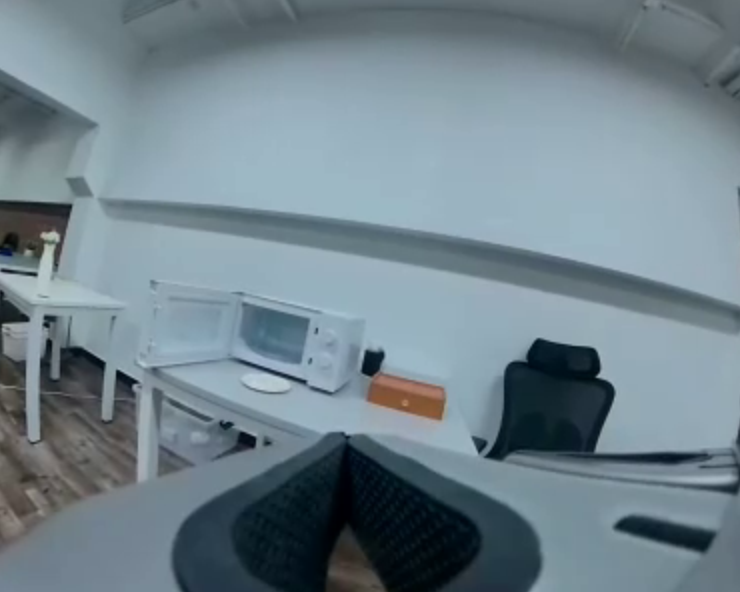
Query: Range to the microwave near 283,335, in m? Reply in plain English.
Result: It's roughly 1.29 m from the lens.
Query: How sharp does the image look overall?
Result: Somewhat soft and slightly blurry
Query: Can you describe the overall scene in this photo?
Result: A wide-angle view shows a room with pale walls and a wood-look floor, with dark gripper fingers in the foreground. A white microwave with its door open sits on a white table beside a white plate and an orange-brown box. A black chair with a headrest stands to the right, and another white table holding a white vase is on the left.
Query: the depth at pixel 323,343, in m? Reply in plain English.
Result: About 0.94 m.
